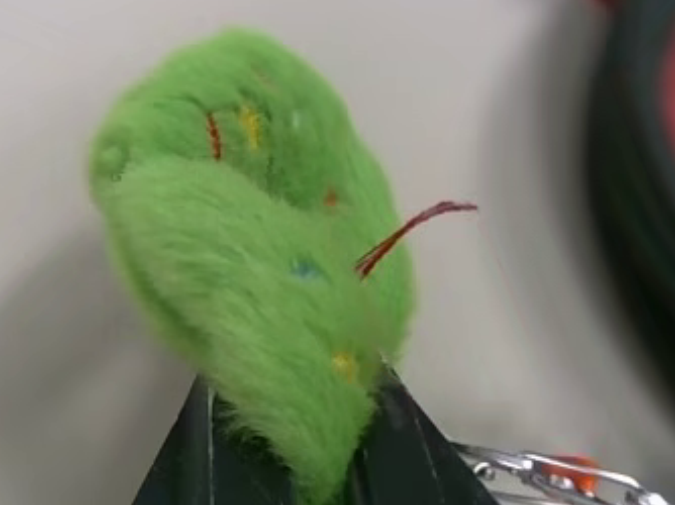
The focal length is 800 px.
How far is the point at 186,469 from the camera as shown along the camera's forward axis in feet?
0.220

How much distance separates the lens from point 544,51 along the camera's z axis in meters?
0.165

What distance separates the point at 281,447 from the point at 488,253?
0.271 ft

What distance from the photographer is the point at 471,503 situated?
2.72 inches

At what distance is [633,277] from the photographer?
140mm

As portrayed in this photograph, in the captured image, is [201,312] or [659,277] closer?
[201,312]

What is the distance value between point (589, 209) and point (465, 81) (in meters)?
0.035

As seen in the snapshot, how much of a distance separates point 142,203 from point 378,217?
0.122 feet

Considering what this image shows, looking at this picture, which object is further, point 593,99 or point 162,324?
point 593,99

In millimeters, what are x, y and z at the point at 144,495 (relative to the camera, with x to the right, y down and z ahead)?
(-16, 21, 65)

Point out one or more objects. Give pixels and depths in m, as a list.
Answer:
- fuzzy green ball (251, 245): 0.077 m

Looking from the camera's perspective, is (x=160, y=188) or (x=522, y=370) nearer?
(x=160, y=188)

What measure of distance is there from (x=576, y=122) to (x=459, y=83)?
23mm

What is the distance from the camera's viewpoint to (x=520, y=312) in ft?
0.448

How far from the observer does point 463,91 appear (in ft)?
0.526

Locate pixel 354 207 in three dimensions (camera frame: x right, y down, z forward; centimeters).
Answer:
(0.2, -0.6, 10.5)

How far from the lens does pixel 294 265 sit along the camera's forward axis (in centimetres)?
7.9

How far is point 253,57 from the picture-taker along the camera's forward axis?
10.6 cm
